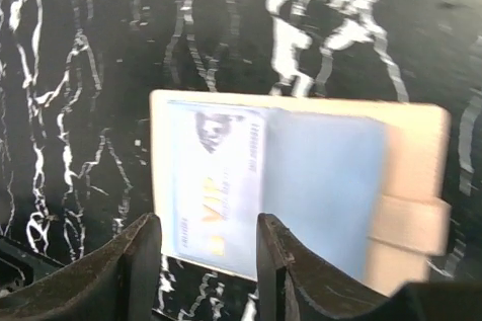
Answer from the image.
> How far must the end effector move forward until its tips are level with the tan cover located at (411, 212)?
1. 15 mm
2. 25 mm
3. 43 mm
2
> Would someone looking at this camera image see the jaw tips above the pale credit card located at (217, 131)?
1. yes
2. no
2
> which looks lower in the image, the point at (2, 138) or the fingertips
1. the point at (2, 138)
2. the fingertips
2
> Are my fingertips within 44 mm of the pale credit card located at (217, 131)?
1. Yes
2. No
2
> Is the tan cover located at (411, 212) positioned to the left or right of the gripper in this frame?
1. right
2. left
1
